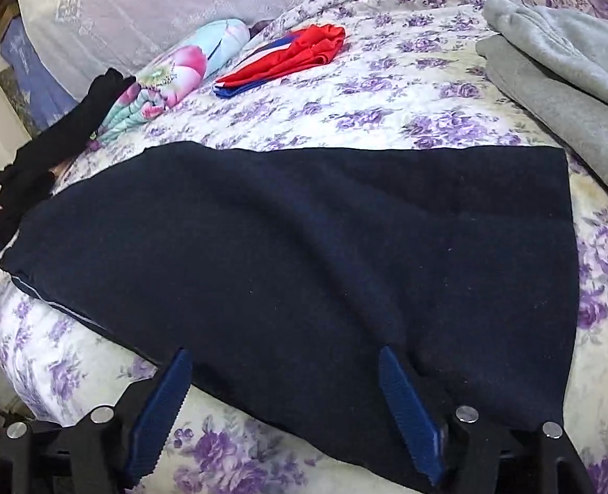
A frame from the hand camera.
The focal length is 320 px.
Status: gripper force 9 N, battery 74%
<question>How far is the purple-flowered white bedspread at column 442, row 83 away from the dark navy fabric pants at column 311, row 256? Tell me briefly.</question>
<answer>~0.261m</answer>
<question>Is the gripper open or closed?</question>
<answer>The gripper is open.</answer>
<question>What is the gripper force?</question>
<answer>The gripper force is 9 N.</answer>
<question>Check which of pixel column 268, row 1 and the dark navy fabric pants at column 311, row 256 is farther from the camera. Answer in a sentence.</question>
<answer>It's pixel column 268, row 1.</answer>
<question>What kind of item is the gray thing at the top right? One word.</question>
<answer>Clothing</answer>
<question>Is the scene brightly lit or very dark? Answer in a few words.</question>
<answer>Fairly brightly lit</answer>
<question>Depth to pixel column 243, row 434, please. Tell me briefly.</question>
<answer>Looks like 0.120m.</answer>
